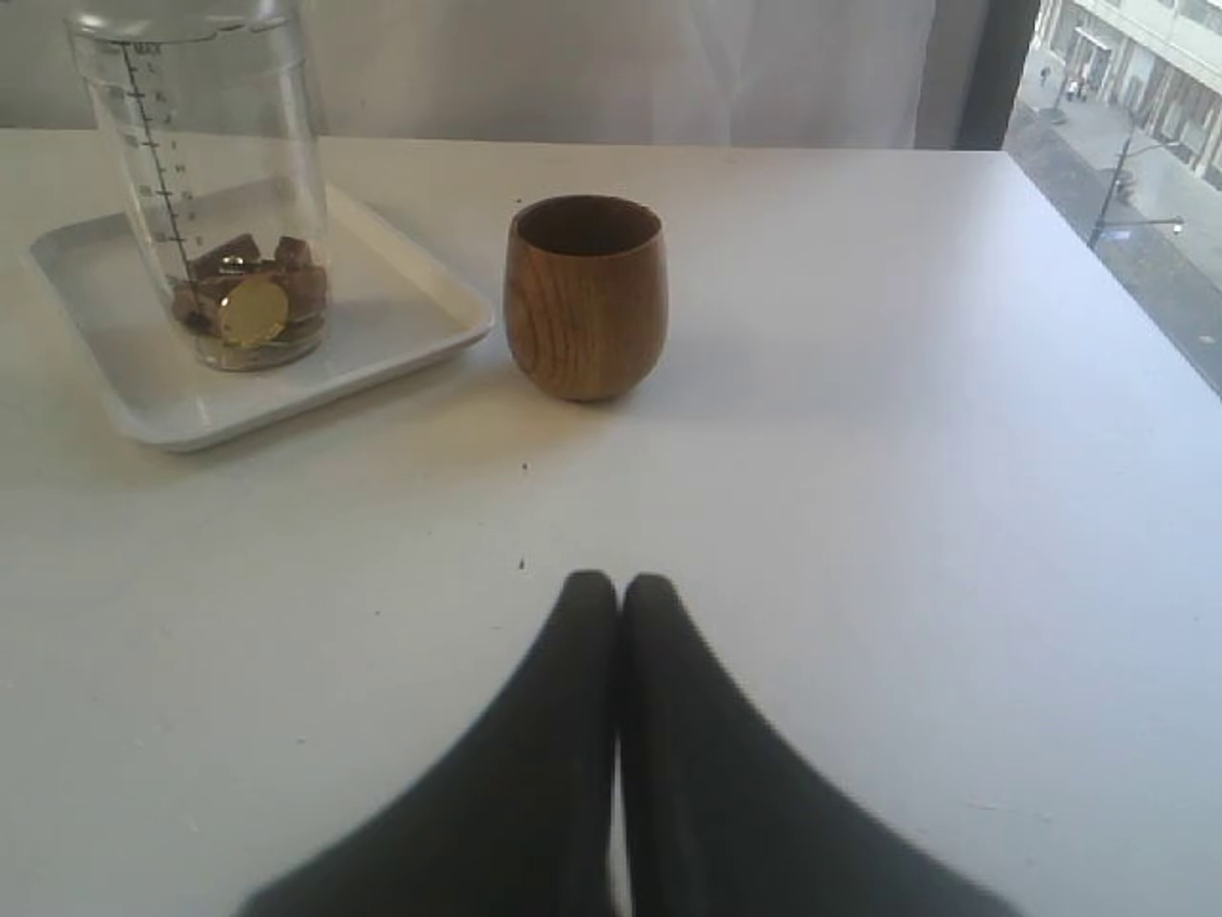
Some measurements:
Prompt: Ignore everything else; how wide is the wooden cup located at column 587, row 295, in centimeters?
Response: about 7.9 centimeters

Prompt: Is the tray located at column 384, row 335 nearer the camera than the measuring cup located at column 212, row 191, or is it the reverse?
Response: the measuring cup

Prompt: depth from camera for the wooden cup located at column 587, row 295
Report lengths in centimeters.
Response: about 42.4 centimeters

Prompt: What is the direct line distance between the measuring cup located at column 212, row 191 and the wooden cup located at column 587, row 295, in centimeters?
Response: about 17.9 centimeters

